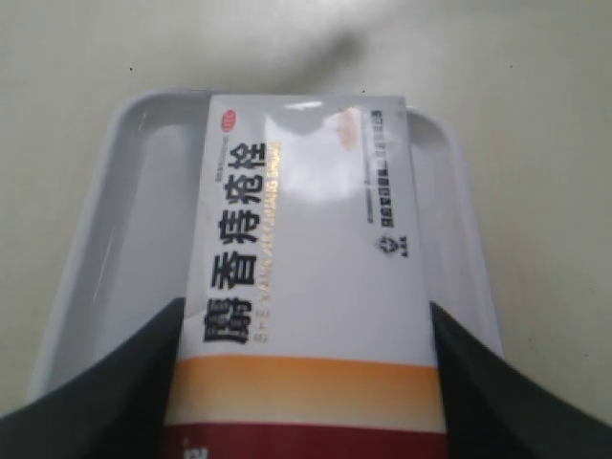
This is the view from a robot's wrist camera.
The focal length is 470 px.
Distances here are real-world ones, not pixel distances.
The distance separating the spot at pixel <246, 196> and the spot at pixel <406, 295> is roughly 4 centimetres.
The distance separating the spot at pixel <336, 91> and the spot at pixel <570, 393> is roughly 20 centimetres.
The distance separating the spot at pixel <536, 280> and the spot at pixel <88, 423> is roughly 23 centimetres.
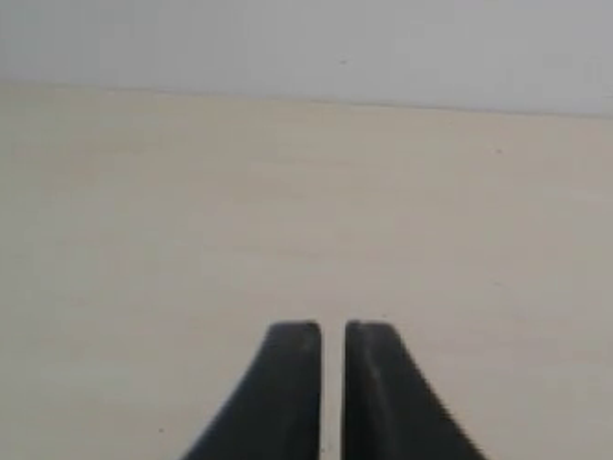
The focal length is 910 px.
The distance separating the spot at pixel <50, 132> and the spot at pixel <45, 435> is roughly 29 centimetres.
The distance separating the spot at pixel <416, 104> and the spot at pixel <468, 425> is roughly 32 centimetres.
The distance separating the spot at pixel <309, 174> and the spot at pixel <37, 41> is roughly 24 centimetres.
